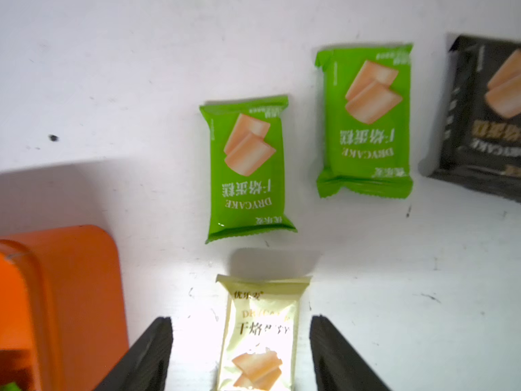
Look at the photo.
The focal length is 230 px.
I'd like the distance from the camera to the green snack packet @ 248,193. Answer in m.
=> Around 0.132m.
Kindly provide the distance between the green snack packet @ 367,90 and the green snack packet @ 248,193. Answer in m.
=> Around 0.085m.
